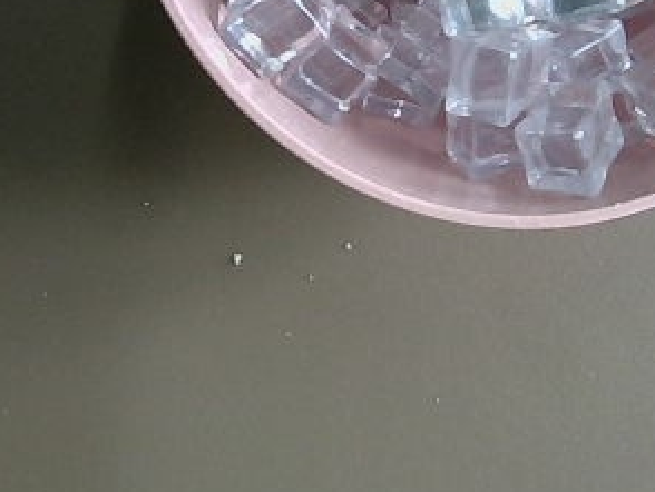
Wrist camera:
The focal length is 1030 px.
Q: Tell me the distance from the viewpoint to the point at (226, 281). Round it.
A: 35 cm.
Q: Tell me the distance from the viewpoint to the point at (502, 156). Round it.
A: 29 cm.
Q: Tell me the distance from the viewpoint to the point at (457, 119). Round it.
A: 29 cm.
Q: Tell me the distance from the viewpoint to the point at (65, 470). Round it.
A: 36 cm.
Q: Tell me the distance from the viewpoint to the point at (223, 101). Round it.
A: 34 cm.
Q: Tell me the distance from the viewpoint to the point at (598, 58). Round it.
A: 27 cm.
